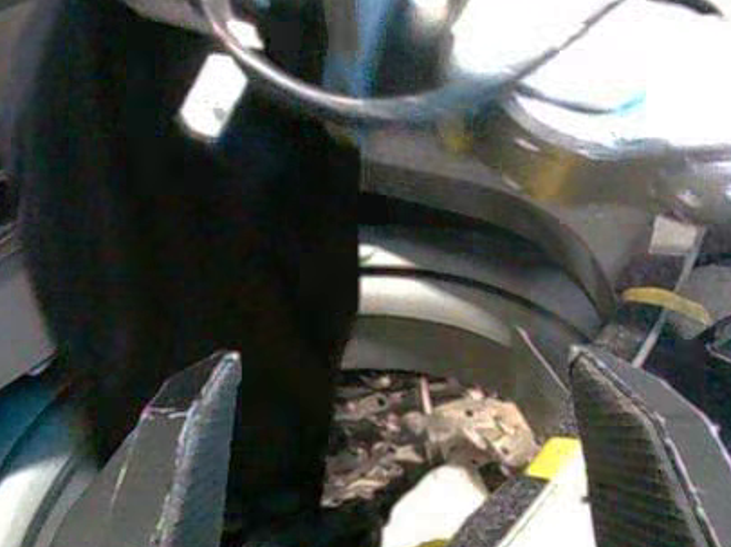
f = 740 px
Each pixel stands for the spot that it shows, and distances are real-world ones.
As the crow flies, the point at (477, 55) to the point at (672, 136) is 0.059 meters.
The distance from the camera to the point at (477, 55) is 0.210 meters.
From the look of it, the point at (728, 177) is 0.215 meters from the camera.
The point at (62, 463) has a depth from the camera of 0.454 meters.
The camera depth at the point at (165, 407) is 0.088 meters.
Measured in 3D, the distance from the point at (713, 185) to the point at (607, 98) is 0.041 meters.
The estimated depth of the point at (672, 136) from the camera is 0.211 meters.
The camera is separated from the point at (607, 98) by 0.212 meters.
